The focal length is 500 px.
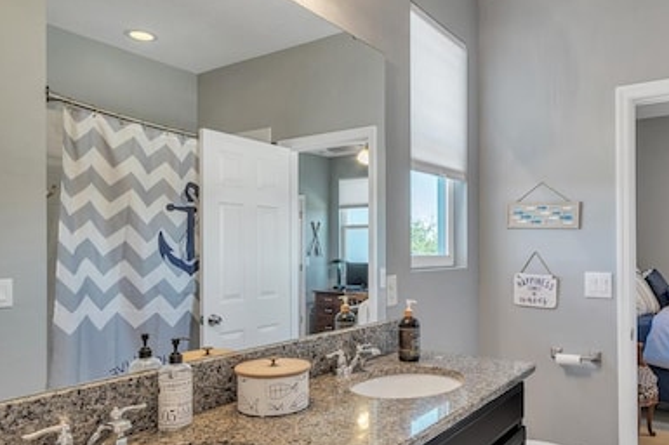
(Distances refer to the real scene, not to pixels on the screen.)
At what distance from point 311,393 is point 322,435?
13.4 inches

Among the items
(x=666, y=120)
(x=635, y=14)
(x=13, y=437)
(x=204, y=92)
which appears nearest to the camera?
(x=13, y=437)

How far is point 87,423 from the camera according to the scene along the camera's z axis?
3.47 feet

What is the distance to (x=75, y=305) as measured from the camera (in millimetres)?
1140

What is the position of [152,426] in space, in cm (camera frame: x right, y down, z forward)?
(-39, 46, 115)

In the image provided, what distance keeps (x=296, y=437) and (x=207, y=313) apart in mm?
476

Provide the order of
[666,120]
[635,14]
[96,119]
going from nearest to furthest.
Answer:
[96,119] < [635,14] < [666,120]

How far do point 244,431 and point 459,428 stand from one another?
21.7 inches

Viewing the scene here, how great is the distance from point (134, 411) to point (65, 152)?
0.56 metres

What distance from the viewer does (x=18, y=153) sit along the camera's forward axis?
107 cm

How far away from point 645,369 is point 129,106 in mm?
3468

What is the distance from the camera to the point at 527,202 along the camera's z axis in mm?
2514

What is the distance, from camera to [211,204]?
4.73ft

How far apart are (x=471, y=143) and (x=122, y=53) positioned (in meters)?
1.85

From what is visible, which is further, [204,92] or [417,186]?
[417,186]

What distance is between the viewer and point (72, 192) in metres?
1.15

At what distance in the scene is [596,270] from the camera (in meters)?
2.25

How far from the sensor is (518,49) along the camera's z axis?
2620 millimetres

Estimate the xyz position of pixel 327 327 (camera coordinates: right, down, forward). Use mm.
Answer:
(-15, 365, 1722)

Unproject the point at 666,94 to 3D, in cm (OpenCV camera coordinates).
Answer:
(152, -59, 215)

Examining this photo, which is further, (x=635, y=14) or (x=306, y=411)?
(x=635, y=14)

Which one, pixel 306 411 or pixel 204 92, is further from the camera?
pixel 204 92

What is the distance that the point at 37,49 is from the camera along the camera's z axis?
3.67 ft
